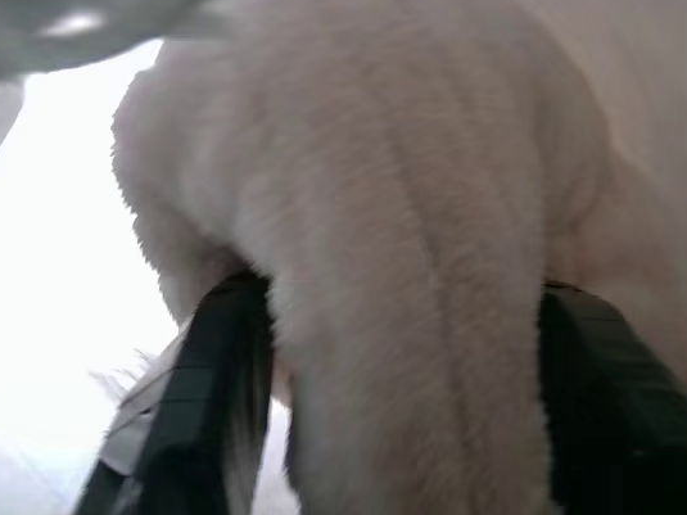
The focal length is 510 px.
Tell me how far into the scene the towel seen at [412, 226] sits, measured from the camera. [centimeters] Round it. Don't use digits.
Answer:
Six centimetres
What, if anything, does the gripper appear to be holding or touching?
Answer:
The gripper appears to be holding a soft, fuzzy, greyish-beige cloth between its black fingers.
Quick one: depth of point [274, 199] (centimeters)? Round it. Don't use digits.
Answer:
Six centimetres
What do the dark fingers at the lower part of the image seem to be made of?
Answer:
Black plastic or rubber.
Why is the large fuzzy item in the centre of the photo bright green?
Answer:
It is not green; it is greyish beige.
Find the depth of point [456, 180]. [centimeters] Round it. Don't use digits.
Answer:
Six centimetres
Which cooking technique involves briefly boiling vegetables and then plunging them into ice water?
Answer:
Blanching.
